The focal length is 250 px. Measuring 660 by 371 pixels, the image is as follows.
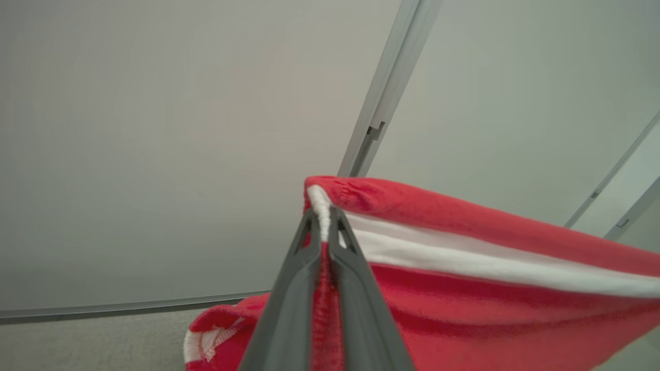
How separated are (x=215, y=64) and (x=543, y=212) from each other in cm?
98.3

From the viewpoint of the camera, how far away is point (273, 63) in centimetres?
31.6

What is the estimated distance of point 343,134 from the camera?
408 millimetres

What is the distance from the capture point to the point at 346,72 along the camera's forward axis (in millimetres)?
355

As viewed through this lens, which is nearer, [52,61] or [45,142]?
[52,61]

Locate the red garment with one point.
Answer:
(464,314)

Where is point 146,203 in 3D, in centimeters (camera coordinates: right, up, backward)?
(-24.9, -3.4, -34.8)

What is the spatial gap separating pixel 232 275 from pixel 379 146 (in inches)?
14.30

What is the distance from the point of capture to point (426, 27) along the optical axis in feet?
1.215

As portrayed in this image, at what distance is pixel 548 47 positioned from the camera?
18.16 inches

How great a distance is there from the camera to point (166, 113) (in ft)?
0.990

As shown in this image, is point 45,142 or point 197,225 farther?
point 197,225

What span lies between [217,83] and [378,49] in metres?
0.220

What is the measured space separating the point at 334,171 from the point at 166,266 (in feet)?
1.043

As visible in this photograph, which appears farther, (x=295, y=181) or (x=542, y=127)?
(x=542, y=127)

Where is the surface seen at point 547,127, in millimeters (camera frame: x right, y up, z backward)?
(520, 121, -581)

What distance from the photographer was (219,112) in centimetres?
32.3

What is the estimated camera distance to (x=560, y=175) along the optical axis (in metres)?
0.707
